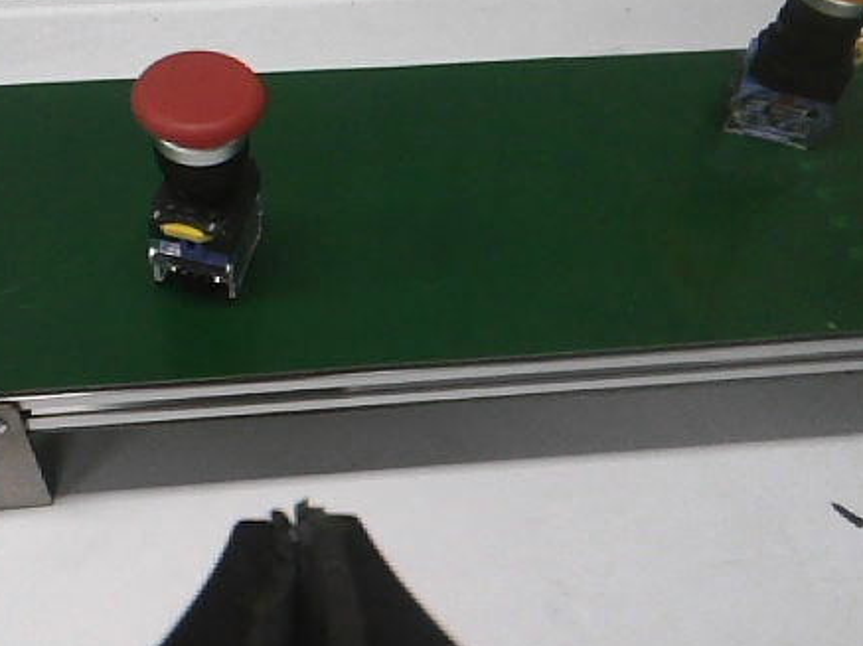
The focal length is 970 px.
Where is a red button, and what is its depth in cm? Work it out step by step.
Position in the image: (198, 97)
Endpoints: (139, 78), (257, 118)
Size in pixels = sqrt((257 - 139)**2 + (118 - 78)**2) = 125 px
Actual size ~ 3.6 cm
Depth = focal length * actual size / size in pixels = 970 * 3.6 / 125 = 27.9 cm
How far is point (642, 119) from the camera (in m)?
0.387
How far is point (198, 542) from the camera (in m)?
0.356
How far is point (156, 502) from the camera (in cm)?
36.4
